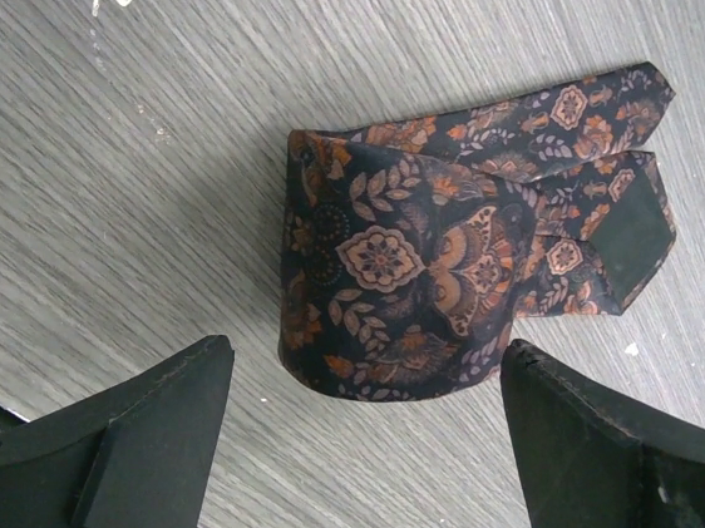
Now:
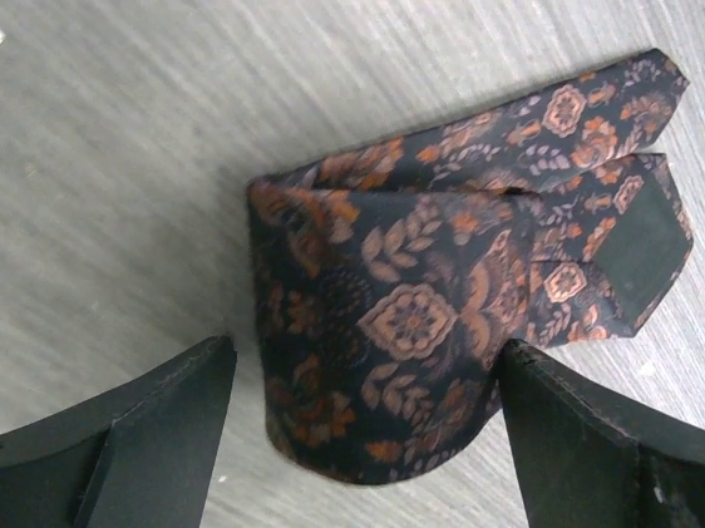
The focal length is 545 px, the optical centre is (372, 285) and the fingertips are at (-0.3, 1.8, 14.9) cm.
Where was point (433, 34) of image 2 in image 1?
[466, 29]
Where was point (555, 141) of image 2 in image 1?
[560, 132]
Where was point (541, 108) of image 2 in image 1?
[550, 103]
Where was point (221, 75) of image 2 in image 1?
[295, 46]
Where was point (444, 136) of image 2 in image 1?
[471, 117]
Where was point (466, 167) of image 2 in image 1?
[486, 147]
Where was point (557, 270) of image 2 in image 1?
[558, 244]
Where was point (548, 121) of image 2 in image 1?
[556, 114]
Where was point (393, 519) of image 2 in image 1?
[404, 460]
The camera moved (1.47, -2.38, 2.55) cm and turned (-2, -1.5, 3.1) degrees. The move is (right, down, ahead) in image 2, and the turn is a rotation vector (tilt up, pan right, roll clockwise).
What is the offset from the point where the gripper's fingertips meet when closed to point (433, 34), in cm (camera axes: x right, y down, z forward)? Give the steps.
Same point in image 1: (466, 29)
Lens distortion: small
With the camera's turn undone = (466, 29) rotated by (2, 1.5, -3.1) degrees = (468, -1)
Parallax in x = 468 - 433 = 35 px
Pixels from centre = 468 - 372 = 96 px
Depth = (focal length * move right - pixels from centre * move ahead) / parallax = (545 * 1.47 - 96 * 2.55) / 35 = (801.15 - 244.8) / 35 = 556.35 / 35 = 15.9 cm
Right of the camera = (x - centre x) * depth / focal length = (433 - 372) * 15.9 / 545 = 1.8 cm
Down from the camera = (y - centre y) * depth / focal length = (34 - 285) * 15.9 / 545 = -7.3 cm
Offset = (right, down, depth) - fingertips = (1.8, -7.3, 15.9) - (-0.3, 1.8, 14.9) = (2.1, -9.1, 1.0) cm
If I closed now, would that point be between the fingertips? no
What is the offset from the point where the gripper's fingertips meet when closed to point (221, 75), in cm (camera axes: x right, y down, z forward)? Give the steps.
Same point in image 1: (295, 46)
Lens distortion: small
With the camera's turn undone = (295, 46) rotated by (2, 1.5, -3.1) degrees = (295, 28)
Parallax in x = 295 - 221 = 74 px
Pixels from centre = 295 - 372 = -77 px
Depth = (focal length * move right - pixels from centre * move ahead) / parallax = (545 * 1.47 - (-77) * 2.55) / 74 = (801.15 - (-196.35)) / 74 = 997.5 / 74 = 13.5 cm
Right of the camera = (x - centre x) * depth / focal length = (221 - 372) * 13.5 / 545 = -3.7 cm
Down from the camera = (y - centre y) * depth / focal length = (75 - 285) * 13.5 / 545 = -5.2 cm
Offset = (right, down, depth) - fingertips = (-3.7, -5.2, 13.5) - (-0.3, 1.8, 14.9) = (-3.4, -7.0, -1.4) cm
If I closed now, would that point be between the fingertips? no
